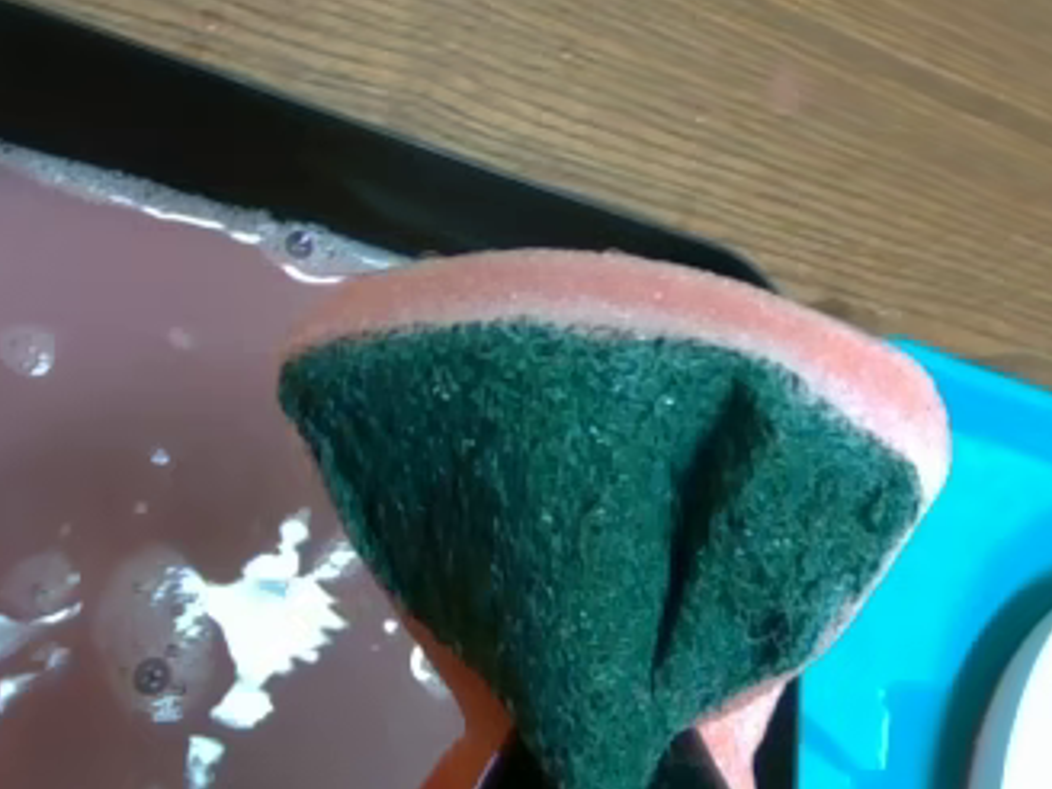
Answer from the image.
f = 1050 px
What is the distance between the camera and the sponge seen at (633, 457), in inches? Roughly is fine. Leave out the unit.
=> 3
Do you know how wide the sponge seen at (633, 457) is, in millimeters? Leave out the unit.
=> 40
